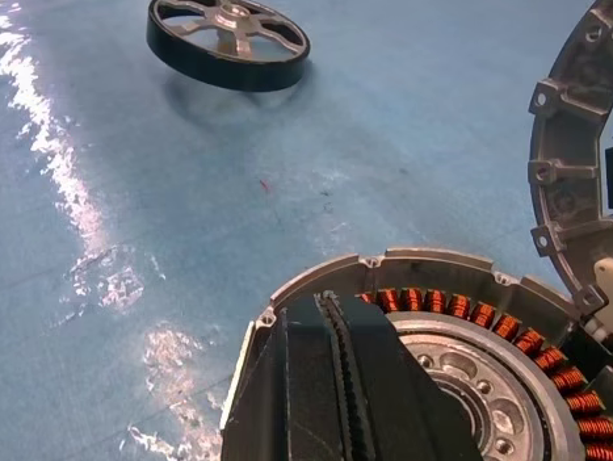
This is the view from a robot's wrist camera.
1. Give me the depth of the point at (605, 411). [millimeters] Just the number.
129
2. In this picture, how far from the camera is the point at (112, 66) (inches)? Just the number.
11.6
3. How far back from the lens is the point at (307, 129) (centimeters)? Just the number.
25.0
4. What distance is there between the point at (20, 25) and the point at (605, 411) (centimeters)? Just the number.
38.1
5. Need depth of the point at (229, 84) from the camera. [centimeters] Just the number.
25.5
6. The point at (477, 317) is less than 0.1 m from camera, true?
No.
